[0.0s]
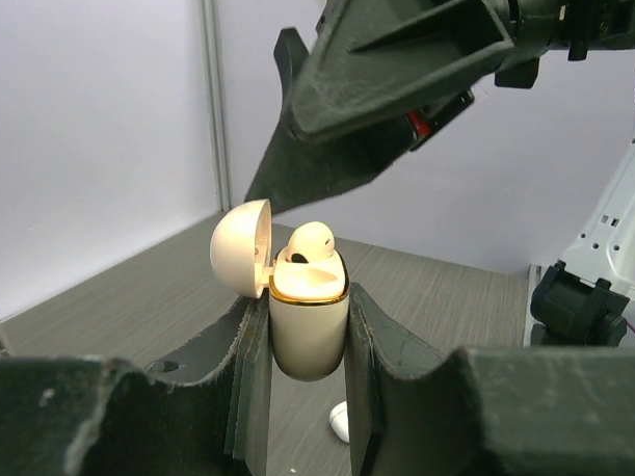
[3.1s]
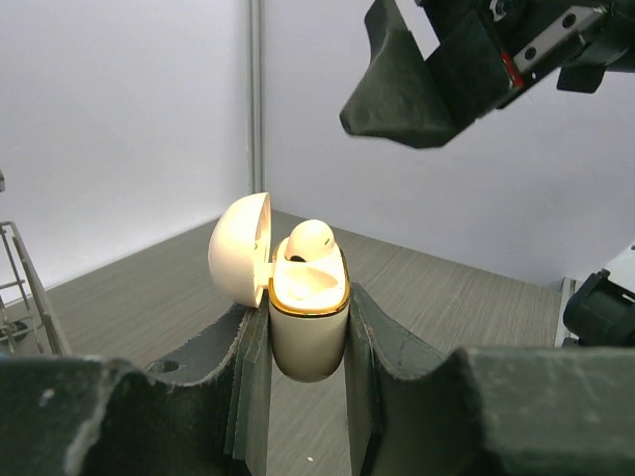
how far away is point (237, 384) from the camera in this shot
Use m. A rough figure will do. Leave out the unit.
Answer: 0.08
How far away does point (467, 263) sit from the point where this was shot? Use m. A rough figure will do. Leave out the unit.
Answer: 0.83
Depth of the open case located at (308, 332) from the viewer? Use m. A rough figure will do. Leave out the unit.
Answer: 0.11
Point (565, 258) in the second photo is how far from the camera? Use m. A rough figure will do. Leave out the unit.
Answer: 0.73
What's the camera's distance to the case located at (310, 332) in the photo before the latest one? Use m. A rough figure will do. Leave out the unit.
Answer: 0.11
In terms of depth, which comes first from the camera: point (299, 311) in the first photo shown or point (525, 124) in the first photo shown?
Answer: point (299, 311) in the first photo shown
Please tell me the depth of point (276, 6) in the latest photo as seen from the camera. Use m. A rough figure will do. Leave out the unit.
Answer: 0.87
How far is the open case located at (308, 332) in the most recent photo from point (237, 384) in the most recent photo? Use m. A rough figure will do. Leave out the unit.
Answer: 0.03
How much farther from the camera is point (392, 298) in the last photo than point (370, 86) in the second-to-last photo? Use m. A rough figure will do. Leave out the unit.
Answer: 0.54
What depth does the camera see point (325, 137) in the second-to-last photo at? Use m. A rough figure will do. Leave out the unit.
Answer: 0.12
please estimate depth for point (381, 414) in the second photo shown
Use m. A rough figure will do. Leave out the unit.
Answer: 0.06
